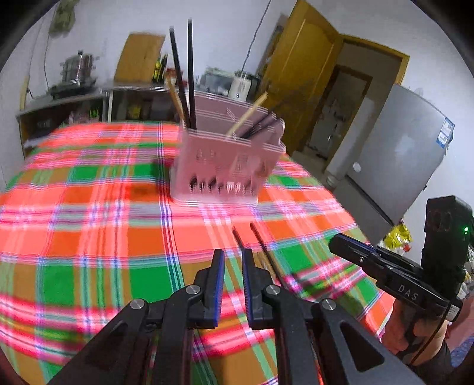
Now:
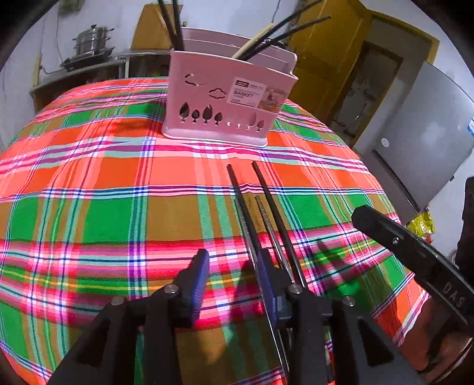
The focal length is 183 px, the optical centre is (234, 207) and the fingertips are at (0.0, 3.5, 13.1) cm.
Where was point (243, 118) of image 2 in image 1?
[240, 185]
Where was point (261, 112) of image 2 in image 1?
[255, 179]
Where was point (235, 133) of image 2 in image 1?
[234, 196]
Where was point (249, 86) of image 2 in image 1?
[247, 160]
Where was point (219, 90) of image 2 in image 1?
[223, 164]
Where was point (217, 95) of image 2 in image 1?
[221, 168]
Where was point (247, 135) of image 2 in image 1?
[243, 197]
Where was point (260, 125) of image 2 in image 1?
[253, 188]
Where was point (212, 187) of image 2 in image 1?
[225, 250]
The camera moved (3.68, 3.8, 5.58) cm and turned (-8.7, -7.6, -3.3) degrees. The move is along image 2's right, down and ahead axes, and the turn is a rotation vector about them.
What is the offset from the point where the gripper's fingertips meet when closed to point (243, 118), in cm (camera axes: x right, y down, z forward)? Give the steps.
Same point in image 1: (240, 185)
Lens distortion: too large to triangulate
Estimated depth ≈ 20.6 cm
Right of the camera ≈ 1.0 cm
Down from the camera ≈ -10.9 cm
Offset = (right, down, depth) - fingertips = (1.0, -10.9, 20.6) - (0.0, 3.5, 13.1) = (1.0, -14.4, 7.5) cm
Between the fingers? no
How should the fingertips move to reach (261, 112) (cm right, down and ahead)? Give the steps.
Same point in image 1: (255, 179)
Lens distortion: too large to triangulate
Estimated depth ≈ 20.2 cm
Right of the camera ≈ 3.3 cm
Down from the camera ≈ -11.6 cm
Offset = (right, down, depth) - fingertips = (3.3, -11.6, 20.2) - (0.0, 3.5, 13.1) = (3.3, -15.1, 7.1) cm
Between the fingers? no
